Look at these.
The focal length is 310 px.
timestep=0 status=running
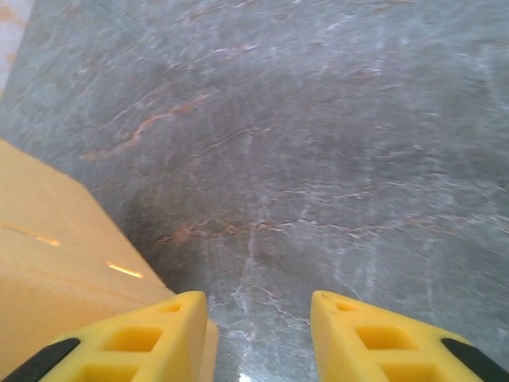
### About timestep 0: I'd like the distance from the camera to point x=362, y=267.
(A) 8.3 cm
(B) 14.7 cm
B

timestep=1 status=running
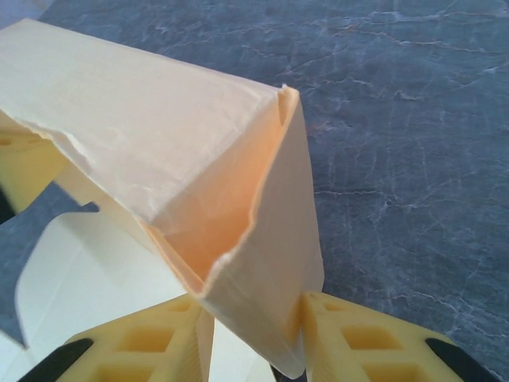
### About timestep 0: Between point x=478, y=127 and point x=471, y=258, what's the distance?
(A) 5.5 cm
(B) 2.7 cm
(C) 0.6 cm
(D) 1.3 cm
A

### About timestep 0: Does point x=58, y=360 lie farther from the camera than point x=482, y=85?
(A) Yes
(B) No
B

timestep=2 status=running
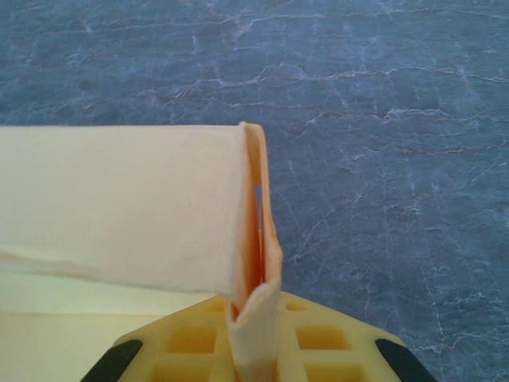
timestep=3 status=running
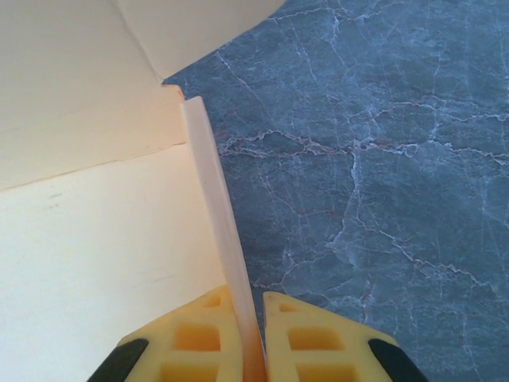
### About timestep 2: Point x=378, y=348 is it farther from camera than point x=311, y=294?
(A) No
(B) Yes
A

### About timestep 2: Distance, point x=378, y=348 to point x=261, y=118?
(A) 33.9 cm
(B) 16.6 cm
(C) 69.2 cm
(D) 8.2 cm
B

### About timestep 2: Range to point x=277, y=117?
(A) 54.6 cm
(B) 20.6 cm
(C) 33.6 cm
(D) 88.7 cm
B

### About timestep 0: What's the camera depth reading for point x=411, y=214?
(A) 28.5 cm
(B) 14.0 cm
B

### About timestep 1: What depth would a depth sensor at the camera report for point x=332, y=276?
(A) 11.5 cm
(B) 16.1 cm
B

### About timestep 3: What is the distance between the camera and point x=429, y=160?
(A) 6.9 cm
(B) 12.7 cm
B

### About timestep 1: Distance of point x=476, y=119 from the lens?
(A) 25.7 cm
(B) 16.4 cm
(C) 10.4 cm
B

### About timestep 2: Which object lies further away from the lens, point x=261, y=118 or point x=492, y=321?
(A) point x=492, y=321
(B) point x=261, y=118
B

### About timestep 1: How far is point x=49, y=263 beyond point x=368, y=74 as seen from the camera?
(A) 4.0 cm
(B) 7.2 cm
A

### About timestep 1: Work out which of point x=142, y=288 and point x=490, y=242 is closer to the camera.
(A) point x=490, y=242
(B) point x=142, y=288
A

